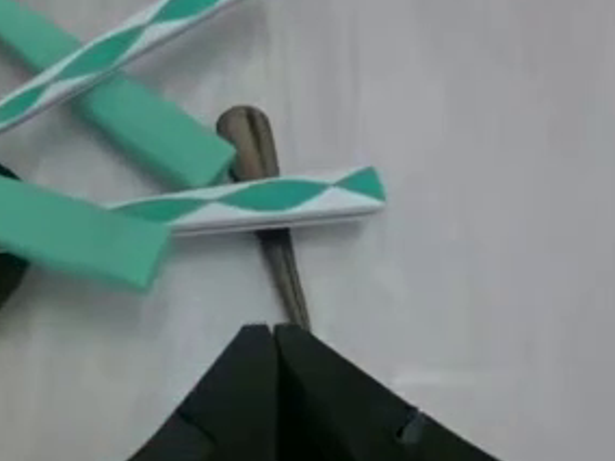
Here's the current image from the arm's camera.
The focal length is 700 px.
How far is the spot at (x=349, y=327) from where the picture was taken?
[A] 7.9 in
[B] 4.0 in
[A]
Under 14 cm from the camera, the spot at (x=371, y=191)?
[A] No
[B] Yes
[A]
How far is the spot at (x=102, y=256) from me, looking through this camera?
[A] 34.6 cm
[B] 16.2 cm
[B]
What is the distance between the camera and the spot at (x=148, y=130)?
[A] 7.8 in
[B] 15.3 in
[A]
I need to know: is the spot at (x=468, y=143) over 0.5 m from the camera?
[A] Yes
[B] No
[B]
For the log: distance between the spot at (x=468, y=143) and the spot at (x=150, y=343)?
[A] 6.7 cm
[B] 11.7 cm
[B]
